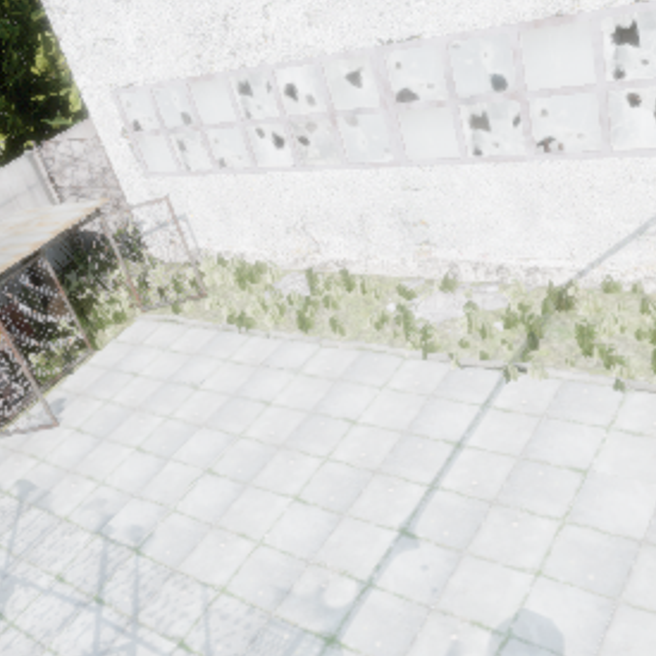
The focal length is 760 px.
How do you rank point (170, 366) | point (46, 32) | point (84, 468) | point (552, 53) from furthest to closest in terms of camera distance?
point (46, 32) → point (552, 53) → point (170, 366) → point (84, 468)

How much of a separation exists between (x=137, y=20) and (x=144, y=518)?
1155cm

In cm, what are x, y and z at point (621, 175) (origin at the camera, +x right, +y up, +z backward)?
(496, 263, -1392)

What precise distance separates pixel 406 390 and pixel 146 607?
5986 mm

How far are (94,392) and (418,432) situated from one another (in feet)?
26.1

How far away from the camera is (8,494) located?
48.1ft

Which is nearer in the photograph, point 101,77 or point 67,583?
point 67,583

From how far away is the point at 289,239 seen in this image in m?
19.1

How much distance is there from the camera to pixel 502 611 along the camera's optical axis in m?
9.99

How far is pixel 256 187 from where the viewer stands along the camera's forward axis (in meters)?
18.7

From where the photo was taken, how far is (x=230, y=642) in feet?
34.5

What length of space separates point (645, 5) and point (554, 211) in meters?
3.85

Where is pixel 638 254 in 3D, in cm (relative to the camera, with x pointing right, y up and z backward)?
(550, 133, -1462)

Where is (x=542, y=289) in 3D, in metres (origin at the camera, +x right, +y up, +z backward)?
(4.19, 0.76, -15.95)

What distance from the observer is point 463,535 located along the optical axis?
11161 mm

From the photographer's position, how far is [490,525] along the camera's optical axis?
441 inches

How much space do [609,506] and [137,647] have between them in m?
6.94

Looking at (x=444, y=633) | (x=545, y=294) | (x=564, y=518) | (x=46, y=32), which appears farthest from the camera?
(x=46, y=32)

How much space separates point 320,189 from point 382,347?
4338 mm

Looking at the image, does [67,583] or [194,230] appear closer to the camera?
[67,583]

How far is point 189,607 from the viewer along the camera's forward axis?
11.2 meters

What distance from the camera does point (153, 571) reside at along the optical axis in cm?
1197

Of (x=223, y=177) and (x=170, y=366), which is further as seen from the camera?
(x=223, y=177)
